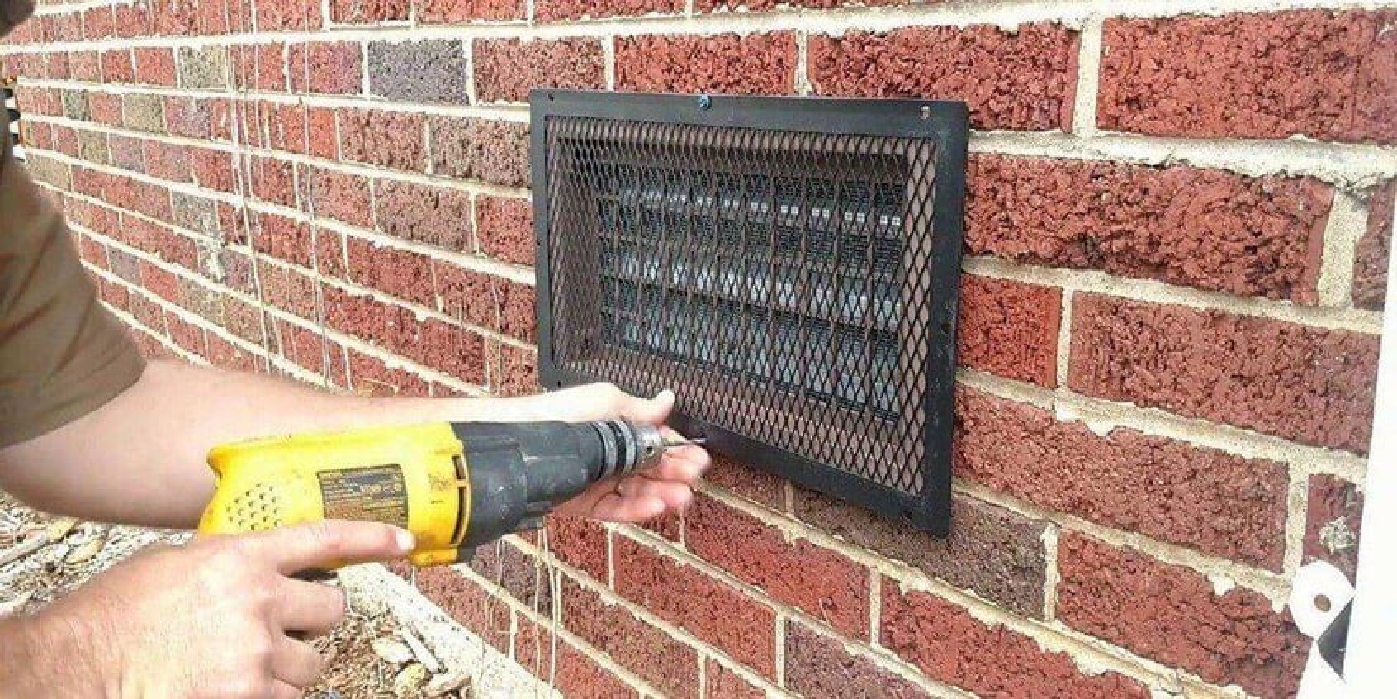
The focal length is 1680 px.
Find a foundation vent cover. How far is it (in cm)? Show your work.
Pixel: (763, 276)
Edge pixels: (532, 124), (951, 402)
Apparent span = √((951 - 532)² + (402 - 124)²) = 503 px
Actual span ≈ 31.1 cm
Depth = focal length · actual span / apparent span = 1680 · 31.1 / 503 = 103.9 cm
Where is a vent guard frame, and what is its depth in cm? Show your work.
Pixel: (940, 271)
Edge pixels: (560, 90), (950, 509)
Apparent span = √((950 - 560)² + (509 - 90)²) = 572 px
Actual span ≈ 32.8 cm
Depth = focal length · actual span / apparent span = 1680 · 32.8 / 572 = 96.3 cm
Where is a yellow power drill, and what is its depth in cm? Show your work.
Pixel: (426, 480)
Edge pixels: (213, 494), (699, 440)
Apparent span = √((699 - 213)² + (494 - 440)²) = 489 px
Actual span ≈ 28.1 cm
Depth = focal length · actual span / apparent span = 1680 · 28.1 / 489 = 96.5 cm
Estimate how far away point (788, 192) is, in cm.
102.5
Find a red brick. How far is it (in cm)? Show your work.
Pixel: (1151, 222)
Edge pixels: (966, 202), (1320, 242)
Apparent span = √((1320 - 966)² + (242 - 202)²) = 356 px
Actual span ≈ 17.7 cm
Depth = focal length · actual span / apparent span = 1680 · 17.7 / 356 = 83.5 cm
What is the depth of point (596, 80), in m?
1.157
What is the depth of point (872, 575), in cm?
101.4
